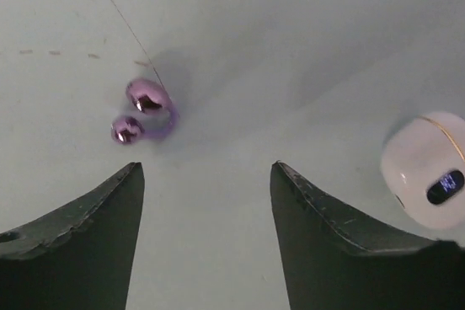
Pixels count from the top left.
| approach-axis distance from the gripper tips to the purple earbud | 2.1 centimetres. |
| lateral move to align with the purple earbud | 2.4 centimetres left. |
